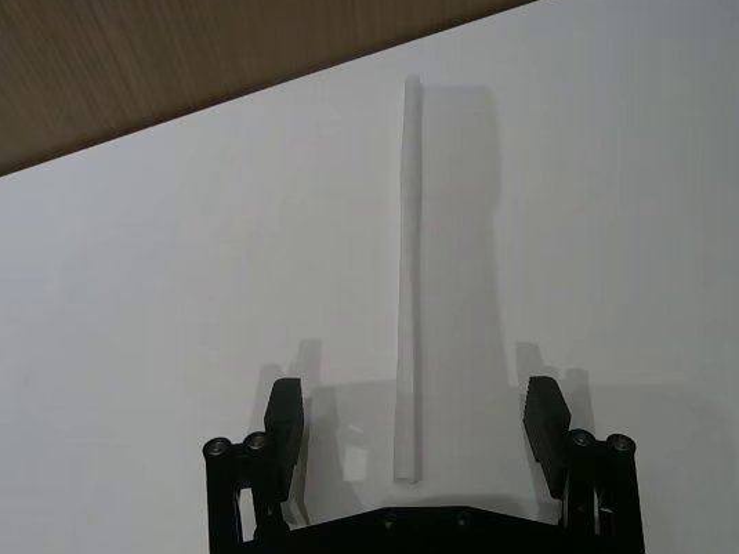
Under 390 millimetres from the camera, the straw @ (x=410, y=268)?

Yes.

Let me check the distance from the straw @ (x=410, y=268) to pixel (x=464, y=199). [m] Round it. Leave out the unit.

0.05

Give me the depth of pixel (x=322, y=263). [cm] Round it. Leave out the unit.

22

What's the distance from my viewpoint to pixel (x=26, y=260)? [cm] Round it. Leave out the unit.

24

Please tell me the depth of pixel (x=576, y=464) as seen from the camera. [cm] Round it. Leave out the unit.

15

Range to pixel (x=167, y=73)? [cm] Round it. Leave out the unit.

27

